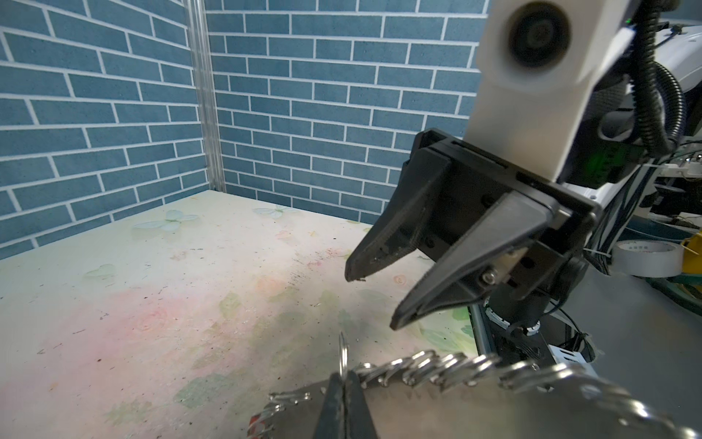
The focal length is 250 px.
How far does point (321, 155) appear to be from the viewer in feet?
2.195

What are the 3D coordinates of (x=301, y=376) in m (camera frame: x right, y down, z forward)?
(-0.043, 0.137, 0.265)

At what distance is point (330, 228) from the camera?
23.06 inches

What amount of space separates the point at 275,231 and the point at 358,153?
28.2cm

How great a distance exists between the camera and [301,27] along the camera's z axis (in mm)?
567

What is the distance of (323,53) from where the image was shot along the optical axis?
574 millimetres

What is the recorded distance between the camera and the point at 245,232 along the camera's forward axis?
0.530 m

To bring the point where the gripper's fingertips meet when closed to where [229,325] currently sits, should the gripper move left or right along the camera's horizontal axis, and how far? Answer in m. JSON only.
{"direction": "left", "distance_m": 0.142}

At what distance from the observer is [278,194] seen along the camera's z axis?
0.757 m

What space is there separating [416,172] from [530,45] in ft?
0.196

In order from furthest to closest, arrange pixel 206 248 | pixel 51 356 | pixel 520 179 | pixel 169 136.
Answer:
pixel 169 136 → pixel 206 248 → pixel 51 356 → pixel 520 179

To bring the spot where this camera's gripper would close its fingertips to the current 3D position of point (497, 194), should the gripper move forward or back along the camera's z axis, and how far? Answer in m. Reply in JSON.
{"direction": "forward", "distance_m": 0.020}

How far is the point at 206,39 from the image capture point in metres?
0.639

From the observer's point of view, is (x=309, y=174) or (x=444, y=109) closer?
(x=444, y=109)

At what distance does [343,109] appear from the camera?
0.608m

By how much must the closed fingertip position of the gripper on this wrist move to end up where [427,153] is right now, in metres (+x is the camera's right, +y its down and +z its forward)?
(0.047, -0.094, 0.037)

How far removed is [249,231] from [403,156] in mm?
398

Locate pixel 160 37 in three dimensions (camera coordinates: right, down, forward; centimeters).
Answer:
(-41.3, -43.4, 56.4)

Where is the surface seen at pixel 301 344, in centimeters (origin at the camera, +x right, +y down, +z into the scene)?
(-4.9, 11.9, 30.2)

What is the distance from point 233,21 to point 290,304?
0.669 m

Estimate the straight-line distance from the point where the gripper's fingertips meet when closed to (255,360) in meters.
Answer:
0.219

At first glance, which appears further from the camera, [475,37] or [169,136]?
[169,136]

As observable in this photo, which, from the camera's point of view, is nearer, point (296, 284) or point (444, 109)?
point (296, 284)

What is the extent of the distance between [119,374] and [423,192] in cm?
33.1

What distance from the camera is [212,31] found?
63.2cm

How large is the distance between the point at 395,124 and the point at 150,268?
1.839ft

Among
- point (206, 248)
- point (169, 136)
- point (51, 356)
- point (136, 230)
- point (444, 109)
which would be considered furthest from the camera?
point (169, 136)
